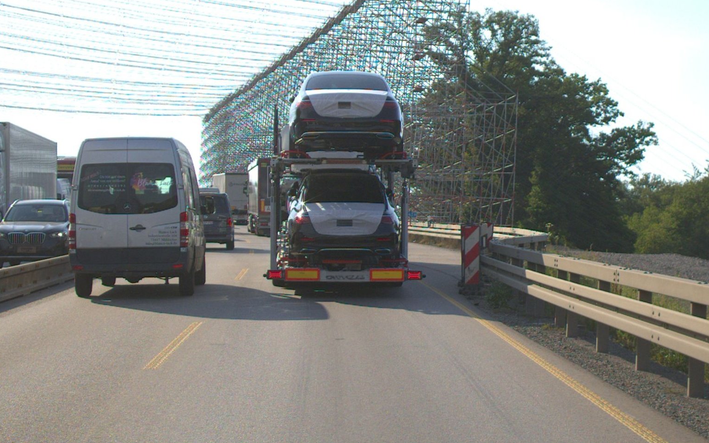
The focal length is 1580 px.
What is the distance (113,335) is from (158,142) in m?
6.93

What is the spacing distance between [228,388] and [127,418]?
1961 millimetres

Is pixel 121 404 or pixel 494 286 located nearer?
pixel 121 404

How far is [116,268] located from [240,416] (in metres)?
13.8

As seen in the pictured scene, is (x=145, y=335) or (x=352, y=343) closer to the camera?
(x=352, y=343)

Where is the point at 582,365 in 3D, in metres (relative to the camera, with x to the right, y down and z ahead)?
(2.19, 1.38, 15.22)

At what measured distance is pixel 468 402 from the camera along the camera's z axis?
12.5 meters

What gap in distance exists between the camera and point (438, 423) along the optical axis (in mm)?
11271

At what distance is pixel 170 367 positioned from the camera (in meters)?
14.9

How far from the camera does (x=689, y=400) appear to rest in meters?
12.9

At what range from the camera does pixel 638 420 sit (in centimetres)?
1133

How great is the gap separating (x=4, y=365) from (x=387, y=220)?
10869 millimetres

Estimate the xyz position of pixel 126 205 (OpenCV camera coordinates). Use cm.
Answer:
(-360, -25, 2510)

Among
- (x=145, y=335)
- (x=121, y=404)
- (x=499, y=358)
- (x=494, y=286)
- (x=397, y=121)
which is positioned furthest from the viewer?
(x=494, y=286)

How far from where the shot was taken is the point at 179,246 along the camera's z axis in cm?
2505

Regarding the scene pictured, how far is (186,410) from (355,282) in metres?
15.5

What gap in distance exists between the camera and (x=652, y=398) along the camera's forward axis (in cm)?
1286

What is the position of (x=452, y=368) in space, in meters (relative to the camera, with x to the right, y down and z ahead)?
(0.93, 1.39, 15.04)

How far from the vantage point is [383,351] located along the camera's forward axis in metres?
16.7

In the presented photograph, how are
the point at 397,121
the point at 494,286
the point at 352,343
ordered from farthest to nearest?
the point at 494,286
the point at 397,121
the point at 352,343

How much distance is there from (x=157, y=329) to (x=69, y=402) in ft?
23.6

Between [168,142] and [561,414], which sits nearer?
[561,414]

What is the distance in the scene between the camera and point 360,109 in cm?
2528
